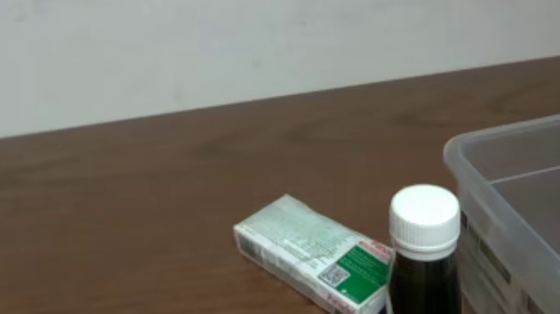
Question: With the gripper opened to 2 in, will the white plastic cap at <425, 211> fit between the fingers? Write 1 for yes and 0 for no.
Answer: 1

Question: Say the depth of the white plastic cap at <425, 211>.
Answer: It's 0.23 m away.

